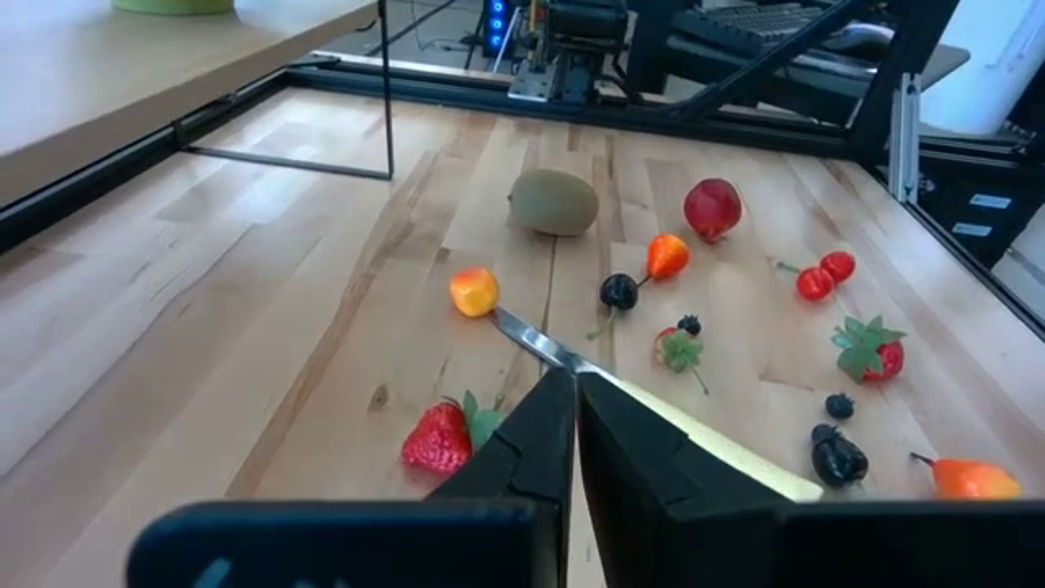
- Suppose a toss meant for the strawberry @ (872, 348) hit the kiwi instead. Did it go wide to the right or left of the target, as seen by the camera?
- Left
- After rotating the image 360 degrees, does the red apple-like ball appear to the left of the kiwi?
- No
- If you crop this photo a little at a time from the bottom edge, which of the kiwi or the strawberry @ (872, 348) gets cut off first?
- The strawberry
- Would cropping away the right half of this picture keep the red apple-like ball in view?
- No
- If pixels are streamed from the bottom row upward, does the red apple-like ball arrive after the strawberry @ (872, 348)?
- Yes
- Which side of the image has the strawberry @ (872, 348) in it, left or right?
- Right
